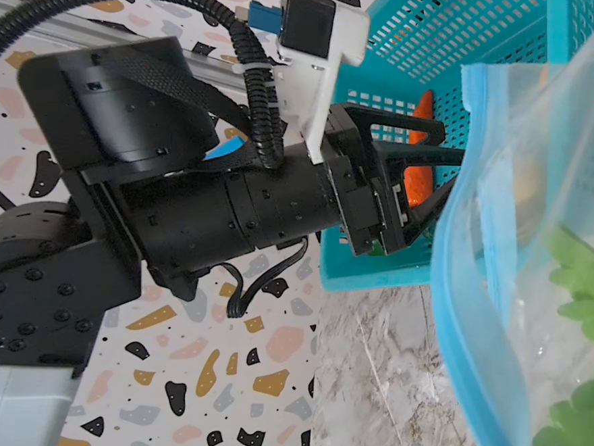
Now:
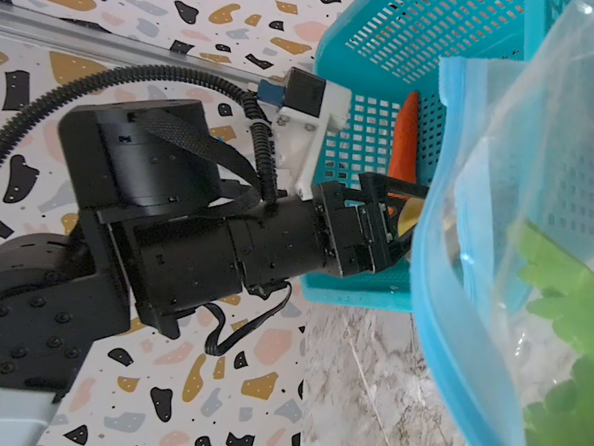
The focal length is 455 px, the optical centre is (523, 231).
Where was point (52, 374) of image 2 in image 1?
moved
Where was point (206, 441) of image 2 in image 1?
[217, 436]
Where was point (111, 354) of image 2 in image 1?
[128, 347]
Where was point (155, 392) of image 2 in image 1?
[170, 387]
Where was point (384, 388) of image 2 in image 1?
[397, 384]
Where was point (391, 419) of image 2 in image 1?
[403, 415]
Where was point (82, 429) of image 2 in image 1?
[99, 421]
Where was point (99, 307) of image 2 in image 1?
moved
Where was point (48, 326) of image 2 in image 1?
moved
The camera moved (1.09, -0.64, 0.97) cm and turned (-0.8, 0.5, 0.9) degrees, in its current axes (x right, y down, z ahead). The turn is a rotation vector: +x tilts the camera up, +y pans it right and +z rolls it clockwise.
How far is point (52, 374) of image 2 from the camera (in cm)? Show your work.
Match in image 1: it moved, so can't triangulate
Depth: about 24.8 cm
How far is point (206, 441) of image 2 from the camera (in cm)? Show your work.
Match in image 1: (217, 436)
Lens distortion: small, but non-square pixels can throw off triangulation
Depth: about 70.5 cm
